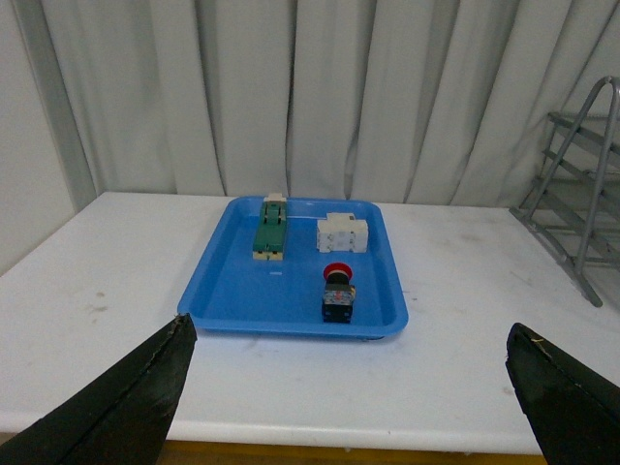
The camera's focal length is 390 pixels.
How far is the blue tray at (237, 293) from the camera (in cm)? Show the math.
Actual size ≈ 26.1 cm
Edge pixels: (200, 262), (396, 271)
Size in the image = sqrt((396 - 200)^2 + (271 - 262)^2) = 196 px
Depth = focal length * actual size / size in the image = 390 * 26.1 / 196 = 51.9 cm
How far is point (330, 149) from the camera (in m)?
0.672
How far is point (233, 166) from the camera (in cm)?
69.8
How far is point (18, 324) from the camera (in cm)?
45.1
